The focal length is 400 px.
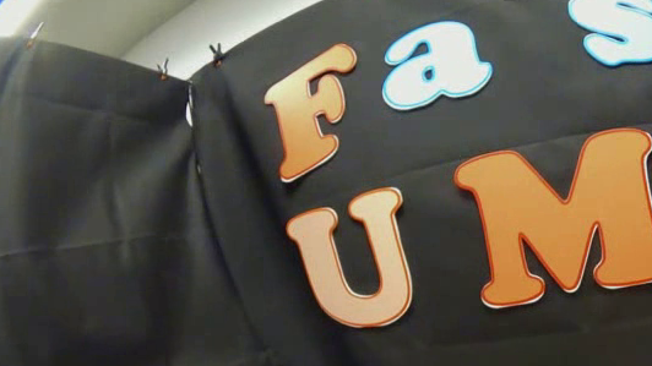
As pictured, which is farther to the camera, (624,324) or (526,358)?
(526,358)

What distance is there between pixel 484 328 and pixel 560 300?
16.4cm

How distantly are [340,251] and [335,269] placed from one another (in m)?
0.053

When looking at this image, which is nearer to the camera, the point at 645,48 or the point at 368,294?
the point at 645,48

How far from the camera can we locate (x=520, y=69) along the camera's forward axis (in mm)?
673

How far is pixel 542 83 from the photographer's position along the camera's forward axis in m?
0.639

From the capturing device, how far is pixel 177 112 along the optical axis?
4.067 feet

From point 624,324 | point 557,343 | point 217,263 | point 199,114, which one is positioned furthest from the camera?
point 199,114

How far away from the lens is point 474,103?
71.6 cm

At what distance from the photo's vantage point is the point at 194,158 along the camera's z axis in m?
1.213

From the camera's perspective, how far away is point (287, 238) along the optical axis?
41.09 inches

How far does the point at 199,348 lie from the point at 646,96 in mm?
1135

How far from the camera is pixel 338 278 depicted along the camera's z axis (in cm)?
89.1

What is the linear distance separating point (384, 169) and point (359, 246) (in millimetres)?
199

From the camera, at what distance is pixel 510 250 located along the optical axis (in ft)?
2.017

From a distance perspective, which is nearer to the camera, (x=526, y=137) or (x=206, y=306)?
(x=526, y=137)

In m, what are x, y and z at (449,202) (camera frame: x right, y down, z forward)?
(0.230, 0.040, 0.707)

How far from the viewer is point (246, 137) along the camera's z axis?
1140mm

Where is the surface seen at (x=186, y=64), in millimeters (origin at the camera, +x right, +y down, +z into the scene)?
(-566, -523, 1372)

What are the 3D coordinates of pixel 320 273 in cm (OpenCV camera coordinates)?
(-1.8, 24.4, 93.1)

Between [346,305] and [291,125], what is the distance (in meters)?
0.531

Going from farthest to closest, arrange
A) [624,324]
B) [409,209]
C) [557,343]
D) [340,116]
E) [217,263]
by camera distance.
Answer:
[217,263], [340,116], [409,209], [557,343], [624,324]

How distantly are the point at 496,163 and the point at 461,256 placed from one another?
0.210m
